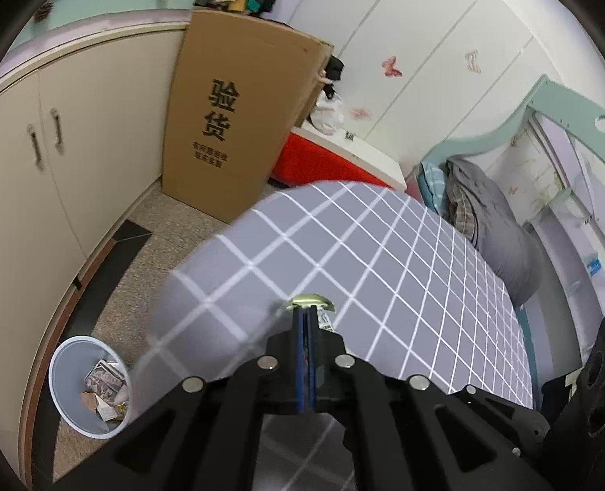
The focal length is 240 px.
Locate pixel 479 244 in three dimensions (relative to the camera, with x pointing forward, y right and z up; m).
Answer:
(0.856, 0.794, 0.014)

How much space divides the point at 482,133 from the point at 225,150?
146.7 cm

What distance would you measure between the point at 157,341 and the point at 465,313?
0.30 meters

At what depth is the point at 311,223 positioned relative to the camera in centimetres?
19.7

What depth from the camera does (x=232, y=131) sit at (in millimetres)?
720

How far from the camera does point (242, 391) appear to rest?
6.2 centimetres

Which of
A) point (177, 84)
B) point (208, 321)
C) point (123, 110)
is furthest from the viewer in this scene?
point (177, 84)

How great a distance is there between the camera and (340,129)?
4.081ft

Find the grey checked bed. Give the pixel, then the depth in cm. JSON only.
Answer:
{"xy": [378, 262], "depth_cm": 20.5}

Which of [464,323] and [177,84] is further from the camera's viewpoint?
[177,84]

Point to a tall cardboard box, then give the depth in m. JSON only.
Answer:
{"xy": [230, 123], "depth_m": 0.697}

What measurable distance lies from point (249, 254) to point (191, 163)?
0.86 metres

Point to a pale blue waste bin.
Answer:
(65, 363)

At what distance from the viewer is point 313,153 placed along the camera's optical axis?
1111mm

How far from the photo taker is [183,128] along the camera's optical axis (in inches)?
28.41

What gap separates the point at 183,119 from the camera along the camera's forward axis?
0.69 m

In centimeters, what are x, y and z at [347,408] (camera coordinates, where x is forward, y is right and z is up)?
(6.4, 1.5, -5.4)

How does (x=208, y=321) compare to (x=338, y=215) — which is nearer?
(x=208, y=321)

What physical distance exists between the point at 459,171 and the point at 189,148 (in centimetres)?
136.4

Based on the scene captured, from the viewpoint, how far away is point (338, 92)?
3.754 feet
